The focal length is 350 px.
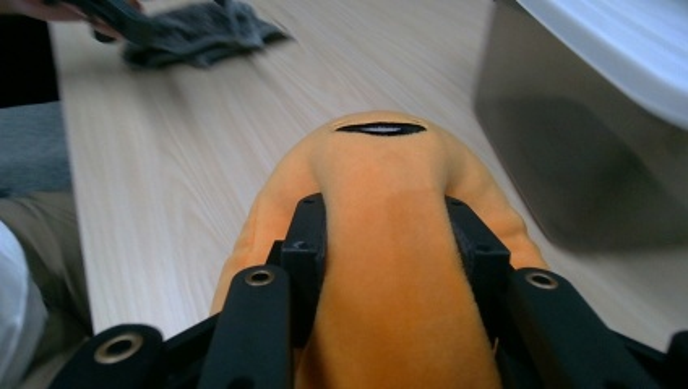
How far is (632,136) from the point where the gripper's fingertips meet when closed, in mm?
154

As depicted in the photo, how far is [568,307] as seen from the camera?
0.204 ft

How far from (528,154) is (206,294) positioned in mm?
246

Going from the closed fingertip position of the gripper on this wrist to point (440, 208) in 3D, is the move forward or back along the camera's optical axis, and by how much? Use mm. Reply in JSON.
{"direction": "back", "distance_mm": 20}

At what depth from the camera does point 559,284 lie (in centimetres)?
6.9

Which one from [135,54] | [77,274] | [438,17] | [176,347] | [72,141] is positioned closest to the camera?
[176,347]

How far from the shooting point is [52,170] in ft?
3.970

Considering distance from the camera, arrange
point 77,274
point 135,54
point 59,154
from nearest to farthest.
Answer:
point 77,274 → point 135,54 → point 59,154

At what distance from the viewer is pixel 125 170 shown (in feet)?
0.948

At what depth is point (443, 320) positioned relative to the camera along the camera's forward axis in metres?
0.074

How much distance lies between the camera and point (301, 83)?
0.382 metres

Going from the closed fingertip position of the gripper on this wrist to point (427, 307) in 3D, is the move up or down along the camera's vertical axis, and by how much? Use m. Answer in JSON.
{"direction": "down", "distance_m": 0.018}

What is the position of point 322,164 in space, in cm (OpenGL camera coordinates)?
(-0.8, 1.1, -12.6)

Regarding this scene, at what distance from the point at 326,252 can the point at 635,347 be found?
6.2cm

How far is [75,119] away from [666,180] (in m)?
0.456

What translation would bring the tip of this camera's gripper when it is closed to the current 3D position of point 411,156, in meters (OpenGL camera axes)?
(0.014, 0.019, -0.005)

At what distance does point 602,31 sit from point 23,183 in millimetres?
1548

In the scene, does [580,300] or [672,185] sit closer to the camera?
[580,300]

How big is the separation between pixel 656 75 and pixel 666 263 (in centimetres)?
15.6

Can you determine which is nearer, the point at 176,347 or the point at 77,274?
the point at 176,347

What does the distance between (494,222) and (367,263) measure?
6.1 centimetres

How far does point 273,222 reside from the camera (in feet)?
0.397

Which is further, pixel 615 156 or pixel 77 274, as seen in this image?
pixel 77 274

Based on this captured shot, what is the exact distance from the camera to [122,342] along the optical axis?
0.186ft

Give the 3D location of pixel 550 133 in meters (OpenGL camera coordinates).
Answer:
(0.139, 0.041, -0.235)

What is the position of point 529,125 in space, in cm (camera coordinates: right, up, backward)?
(13.7, 5.1, -25.8)

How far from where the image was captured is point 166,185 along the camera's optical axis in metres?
0.279
